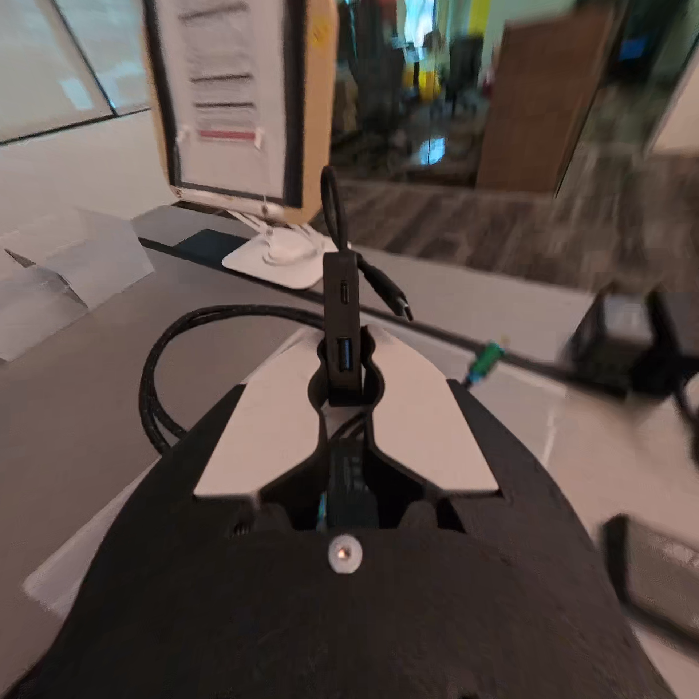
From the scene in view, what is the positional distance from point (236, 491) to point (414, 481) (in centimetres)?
3.9

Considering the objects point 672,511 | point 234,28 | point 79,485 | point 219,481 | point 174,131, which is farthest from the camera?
point 174,131

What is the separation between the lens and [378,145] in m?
3.532

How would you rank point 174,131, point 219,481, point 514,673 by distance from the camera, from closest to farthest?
point 514,673
point 219,481
point 174,131

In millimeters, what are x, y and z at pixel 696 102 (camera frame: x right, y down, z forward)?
(2738, -1947, 2315)

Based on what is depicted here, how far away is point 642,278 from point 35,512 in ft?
7.214

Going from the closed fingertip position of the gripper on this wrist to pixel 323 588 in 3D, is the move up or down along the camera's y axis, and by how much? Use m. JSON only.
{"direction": "down", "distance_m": 0.045}

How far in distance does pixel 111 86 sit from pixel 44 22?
408 millimetres

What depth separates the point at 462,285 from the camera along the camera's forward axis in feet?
1.512

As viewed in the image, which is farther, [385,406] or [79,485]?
[79,485]

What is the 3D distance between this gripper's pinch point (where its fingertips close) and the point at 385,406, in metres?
0.065

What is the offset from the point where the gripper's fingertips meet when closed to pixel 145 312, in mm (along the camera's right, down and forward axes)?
(-347, -56, 355)

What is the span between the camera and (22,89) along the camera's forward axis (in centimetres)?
197.4

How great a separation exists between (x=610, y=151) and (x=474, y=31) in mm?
3862

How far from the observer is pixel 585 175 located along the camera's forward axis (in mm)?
2429

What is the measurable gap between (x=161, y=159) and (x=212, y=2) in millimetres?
235

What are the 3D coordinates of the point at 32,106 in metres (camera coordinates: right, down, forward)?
(-2.197, -1.684, 2.036)

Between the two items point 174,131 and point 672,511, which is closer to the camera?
point 672,511

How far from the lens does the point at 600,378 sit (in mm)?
322

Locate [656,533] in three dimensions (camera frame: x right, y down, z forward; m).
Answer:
(0.218, 0.130, 0.208)

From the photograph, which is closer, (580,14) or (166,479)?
(166,479)

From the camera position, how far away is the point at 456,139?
2.875 meters

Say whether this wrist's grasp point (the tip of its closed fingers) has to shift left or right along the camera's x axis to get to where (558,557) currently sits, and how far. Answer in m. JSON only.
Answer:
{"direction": "right", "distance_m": 0.039}

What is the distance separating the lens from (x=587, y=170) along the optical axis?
249.7cm

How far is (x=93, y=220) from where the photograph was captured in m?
0.592

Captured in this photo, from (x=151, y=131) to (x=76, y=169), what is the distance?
0.724 meters

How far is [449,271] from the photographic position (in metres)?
0.490
